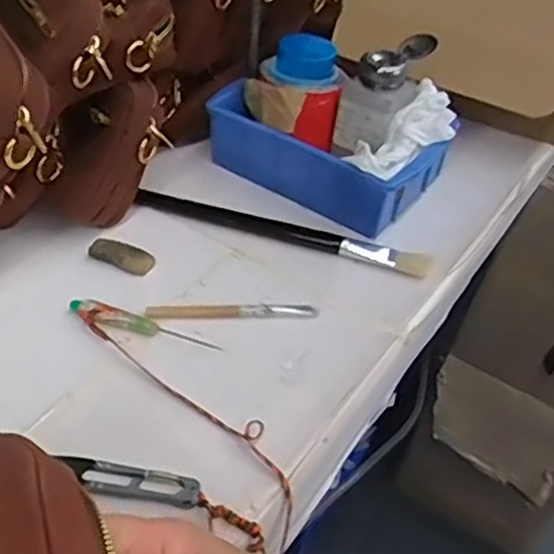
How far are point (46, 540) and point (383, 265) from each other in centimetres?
38.0

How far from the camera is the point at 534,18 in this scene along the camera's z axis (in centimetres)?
106.3

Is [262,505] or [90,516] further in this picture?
[262,505]

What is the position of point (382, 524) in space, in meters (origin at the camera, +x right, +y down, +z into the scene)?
(0.200, 0.469, 1.322)

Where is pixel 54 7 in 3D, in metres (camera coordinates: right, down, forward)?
(-0.150, -0.181, 0.489)

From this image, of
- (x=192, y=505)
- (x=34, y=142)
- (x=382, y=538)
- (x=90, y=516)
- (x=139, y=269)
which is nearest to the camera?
(x=90, y=516)

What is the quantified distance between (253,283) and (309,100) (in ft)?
0.590

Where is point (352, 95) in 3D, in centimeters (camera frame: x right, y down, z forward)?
(6.7, -16.1, 64.8)

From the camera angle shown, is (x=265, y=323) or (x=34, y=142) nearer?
(x=34, y=142)

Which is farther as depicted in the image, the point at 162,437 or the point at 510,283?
the point at 510,283

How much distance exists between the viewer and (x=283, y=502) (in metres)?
0.430

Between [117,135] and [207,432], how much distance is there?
0.253m

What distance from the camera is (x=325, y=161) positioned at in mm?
602

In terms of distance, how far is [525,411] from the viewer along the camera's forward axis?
1024mm

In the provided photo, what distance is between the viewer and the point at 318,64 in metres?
0.655

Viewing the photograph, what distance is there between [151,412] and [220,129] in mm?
297

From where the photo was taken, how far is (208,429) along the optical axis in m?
0.465

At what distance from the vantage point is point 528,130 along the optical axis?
763 mm

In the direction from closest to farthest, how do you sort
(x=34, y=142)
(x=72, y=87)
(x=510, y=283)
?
1. (x=34, y=142)
2. (x=72, y=87)
3. (x=510, y=283)

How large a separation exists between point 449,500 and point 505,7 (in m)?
0.812

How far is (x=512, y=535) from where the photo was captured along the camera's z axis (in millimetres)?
1254

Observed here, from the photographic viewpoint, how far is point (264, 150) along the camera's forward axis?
64.5 cm

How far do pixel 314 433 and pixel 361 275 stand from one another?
166 millimetres
